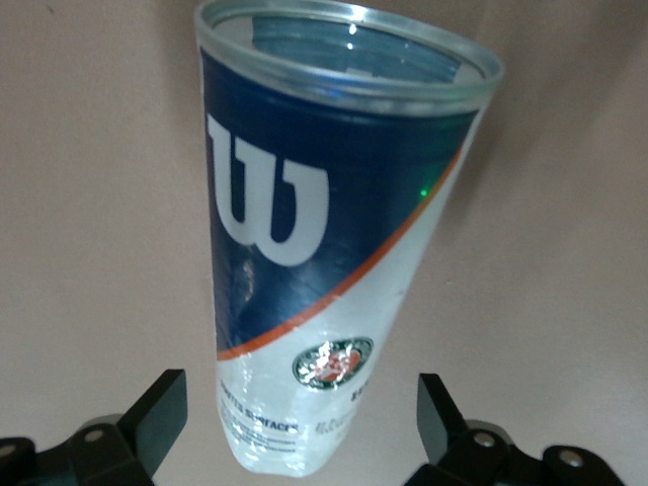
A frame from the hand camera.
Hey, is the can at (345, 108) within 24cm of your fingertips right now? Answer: Yes
